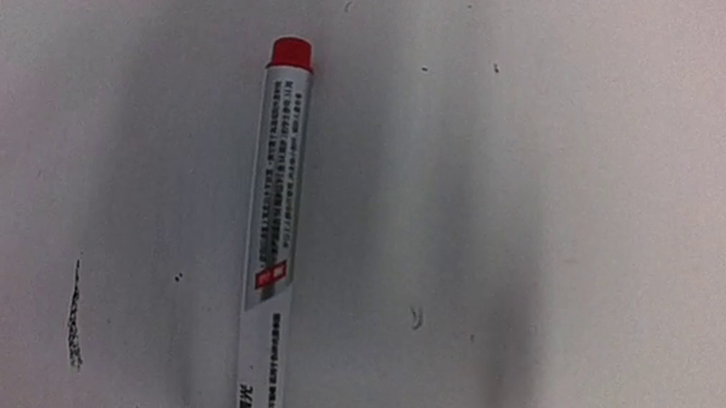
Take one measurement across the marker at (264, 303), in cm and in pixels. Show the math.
Real size ≈ 1.0 cm
Opposite edges: (241, 302), (290, 305)
Size in the image = √((290 - 241)² + (305 - 302)²) = 49 px
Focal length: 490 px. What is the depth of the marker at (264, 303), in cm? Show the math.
Distance = focal length · real size / size in the image = 490 · 1.0 / 49 = 10.0 cm
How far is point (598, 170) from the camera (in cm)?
10.7
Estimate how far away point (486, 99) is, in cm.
10.9
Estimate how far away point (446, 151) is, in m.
0.11
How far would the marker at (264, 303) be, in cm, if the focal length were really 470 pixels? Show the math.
Distance = focal length · real size / size in the image = 470 · 1.0 / 49 = 9.6 cm
